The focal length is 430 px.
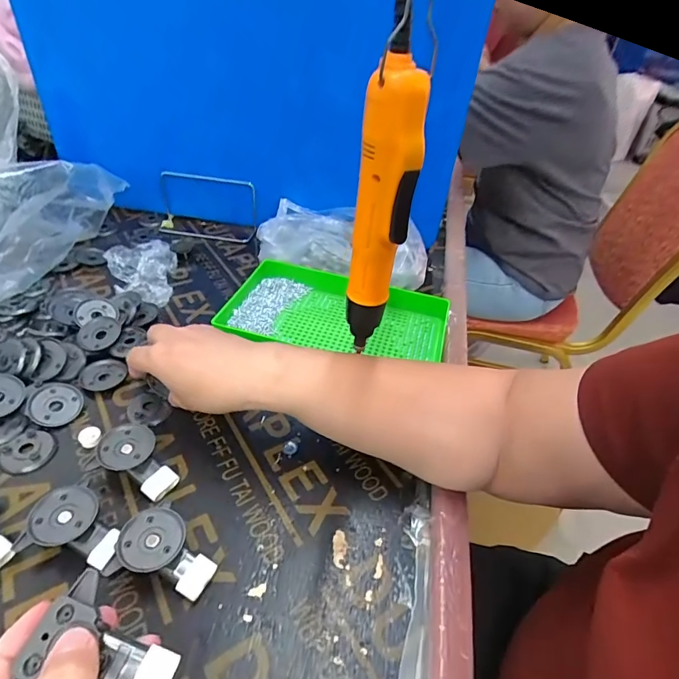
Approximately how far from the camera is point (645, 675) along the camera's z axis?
19.0cm

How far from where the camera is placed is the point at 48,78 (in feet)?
1.974

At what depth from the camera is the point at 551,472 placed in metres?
0.314

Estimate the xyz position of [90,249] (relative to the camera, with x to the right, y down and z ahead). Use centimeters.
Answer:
(-35.3, -12.7, 61.4)

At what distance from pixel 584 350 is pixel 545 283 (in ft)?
0.715

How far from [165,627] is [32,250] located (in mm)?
491

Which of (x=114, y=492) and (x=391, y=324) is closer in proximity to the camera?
(x=114, y=492)

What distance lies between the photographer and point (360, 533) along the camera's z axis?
1.123 ft

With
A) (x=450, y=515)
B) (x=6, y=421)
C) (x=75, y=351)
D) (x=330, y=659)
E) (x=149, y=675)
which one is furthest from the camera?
(x=75, y=351)

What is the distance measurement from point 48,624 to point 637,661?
270 millimetres

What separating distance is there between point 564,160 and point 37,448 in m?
1.162

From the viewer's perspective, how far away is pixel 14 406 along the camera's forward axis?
1.296 ft

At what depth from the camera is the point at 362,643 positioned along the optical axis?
0.939 ft

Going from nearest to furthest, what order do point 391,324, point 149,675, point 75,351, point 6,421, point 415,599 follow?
point 149,675 < point 415,599 < point 6,421 < point 75,351 < point 391,324

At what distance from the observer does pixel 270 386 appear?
0.329 metres

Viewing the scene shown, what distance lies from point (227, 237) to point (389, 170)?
482 mm

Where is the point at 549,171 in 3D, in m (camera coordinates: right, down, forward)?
(0.503, -0.402, 1.038)

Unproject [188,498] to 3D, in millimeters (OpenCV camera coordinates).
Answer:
(-123, 129, 352)

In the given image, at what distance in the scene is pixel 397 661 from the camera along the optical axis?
28.0 cm

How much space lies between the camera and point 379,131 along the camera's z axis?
0.817 ft

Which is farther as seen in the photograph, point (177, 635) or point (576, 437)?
point (576, 437)

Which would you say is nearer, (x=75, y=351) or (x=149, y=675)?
(x=149, y=675)

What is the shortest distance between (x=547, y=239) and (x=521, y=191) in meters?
0.164
